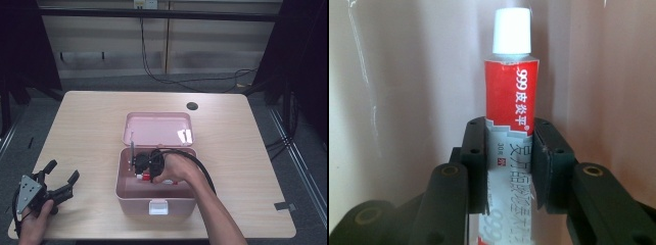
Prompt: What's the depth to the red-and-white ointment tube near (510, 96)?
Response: Looks like 8.3 cm.

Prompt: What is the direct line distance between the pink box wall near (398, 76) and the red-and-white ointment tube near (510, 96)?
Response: Roughly 5.8 cm.

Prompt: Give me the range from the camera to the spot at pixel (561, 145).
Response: Estimated at 8.0 cm.

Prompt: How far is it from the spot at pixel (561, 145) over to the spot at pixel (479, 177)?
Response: About 3.1 cm.

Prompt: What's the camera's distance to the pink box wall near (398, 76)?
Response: About 10.7 cm.

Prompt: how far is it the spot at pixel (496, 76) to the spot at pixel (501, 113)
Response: Around 1.4 cm.

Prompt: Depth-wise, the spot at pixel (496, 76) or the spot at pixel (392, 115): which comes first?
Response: the spot at pixel (496, 76)

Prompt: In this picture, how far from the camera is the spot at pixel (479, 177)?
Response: 7.7 cm, roughly.

